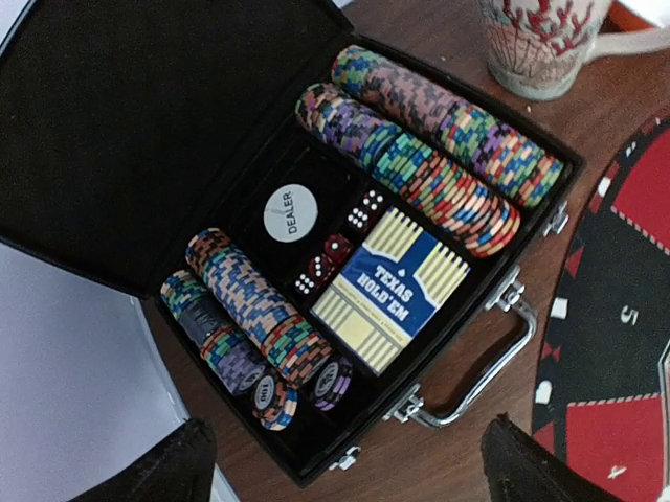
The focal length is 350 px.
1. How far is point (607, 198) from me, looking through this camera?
Depth: 19.9 cm.
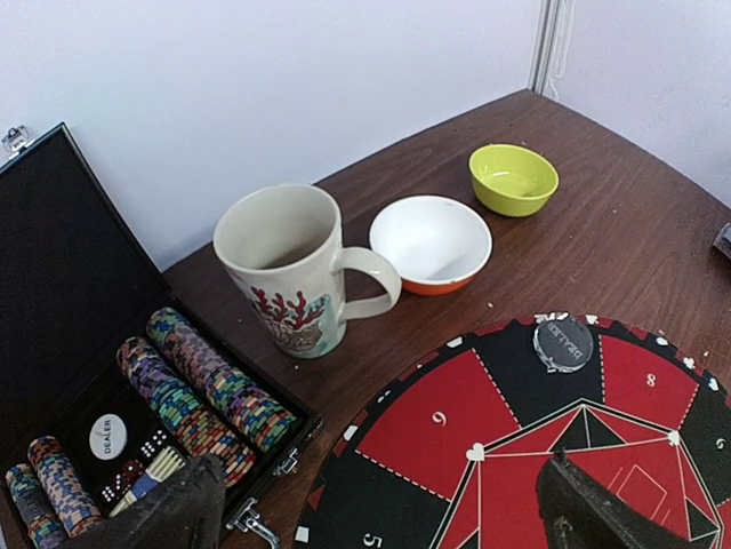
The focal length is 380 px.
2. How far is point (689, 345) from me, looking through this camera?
Depth: 33.1 cm.
